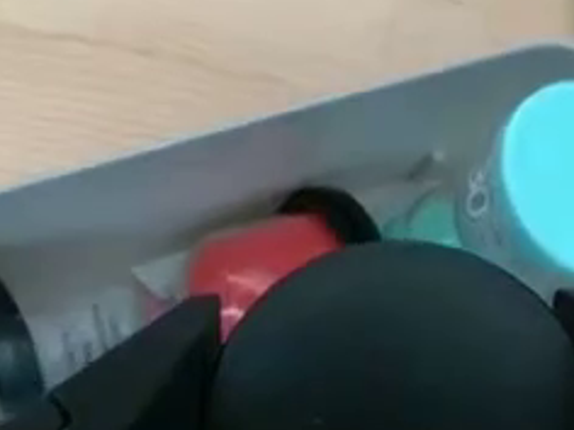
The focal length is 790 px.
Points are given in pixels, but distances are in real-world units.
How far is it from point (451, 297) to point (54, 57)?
0.19 meters

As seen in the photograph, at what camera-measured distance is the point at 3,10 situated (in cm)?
24.7

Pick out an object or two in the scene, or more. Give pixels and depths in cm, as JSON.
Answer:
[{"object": "black round disc", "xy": [400, 399], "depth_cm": 8.5}]

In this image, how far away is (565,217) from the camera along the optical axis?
0.15 meters

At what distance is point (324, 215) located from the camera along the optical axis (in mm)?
203

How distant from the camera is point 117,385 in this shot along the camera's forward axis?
77mm

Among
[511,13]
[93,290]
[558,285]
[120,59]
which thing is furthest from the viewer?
[511,13]

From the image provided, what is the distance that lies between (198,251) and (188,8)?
0.335 feet

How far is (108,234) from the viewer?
0.587 ft

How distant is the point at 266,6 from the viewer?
0.27 m

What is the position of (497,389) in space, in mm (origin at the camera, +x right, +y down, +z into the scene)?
(23, 19, 85)

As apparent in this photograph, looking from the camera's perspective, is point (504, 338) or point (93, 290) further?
point (93, 290)

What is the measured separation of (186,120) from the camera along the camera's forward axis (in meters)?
0.25

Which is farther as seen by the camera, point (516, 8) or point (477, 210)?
point (516, 8)

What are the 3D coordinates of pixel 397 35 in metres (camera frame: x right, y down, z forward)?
(0.040, -0.065, 0.281)

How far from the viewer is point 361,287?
0.09 m

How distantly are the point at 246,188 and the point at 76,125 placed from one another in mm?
78

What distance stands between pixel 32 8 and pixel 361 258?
192 mm
